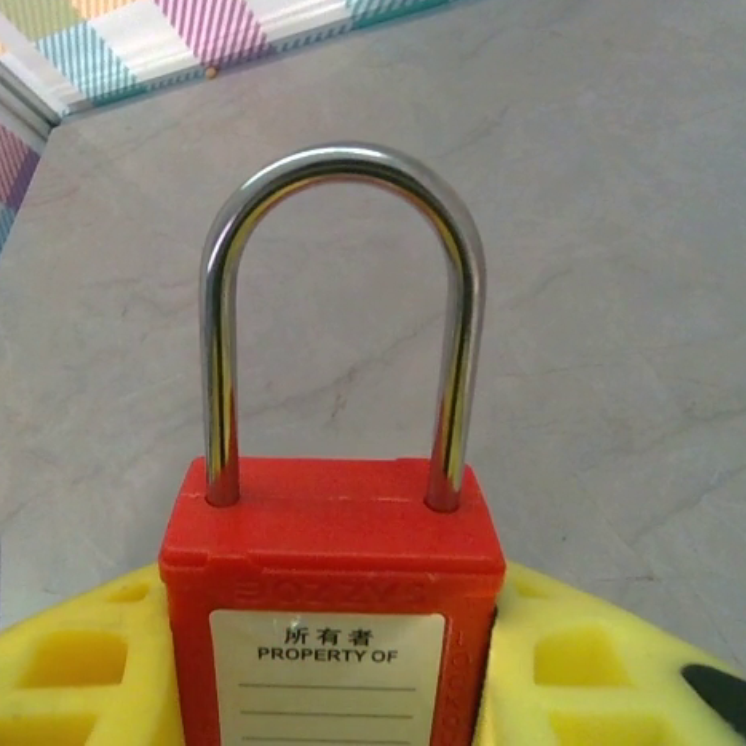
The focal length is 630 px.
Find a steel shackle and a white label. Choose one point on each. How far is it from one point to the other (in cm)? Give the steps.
Steel shackle: at (382, 166), depth ≈ 6.6 cm
White label: at (305, 678), depth ≈ 7.6 cm
Difference across the image ≈ 6.0 cm
Depth difference = 7.6 − 6.6 = 1.0 cm
Total distance = √(difference across the image² + depth difference²) = √(6.0² + 1.0²) = 6.1 cm
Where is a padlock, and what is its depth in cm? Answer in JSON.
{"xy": [333, 585], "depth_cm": 7.1}
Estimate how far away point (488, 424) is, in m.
0.356
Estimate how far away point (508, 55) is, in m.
0.459
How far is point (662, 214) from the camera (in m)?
0.356
